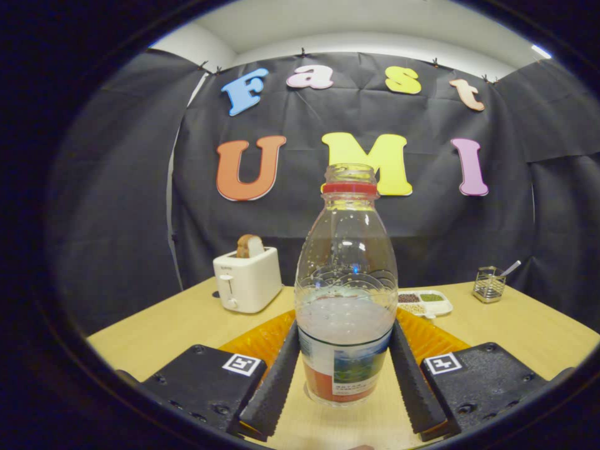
Prompt: Depth ordering question: the spot at pixel (x=469, y=334) in front of the spot at pixel (x=320, y=368) relative to the camera?
Response: Nope

Prompt: What's the distance to the spot at pixel (x=385, y=249) from the camera position in mm? Number only.
Response: 100

Prompt: Relative to the camera, is the spot at pixel (x=195, y=269) nearer than the spot at pixel (x=410, y=183)?
Response: Nope

Prompt: Quick one: the spot at pixel (x=179, y=309) or the spot at pixel (x=235, y=192), which is farther out from the camera?
Response: spot at pixel (x=235, y=192)

Prompt: If you measured straight from the spot at pixel (x=385, y=249) to the spot at pixel (x=469, y=334) with a ruler, what would you get in mm? Number only.
Response: 410

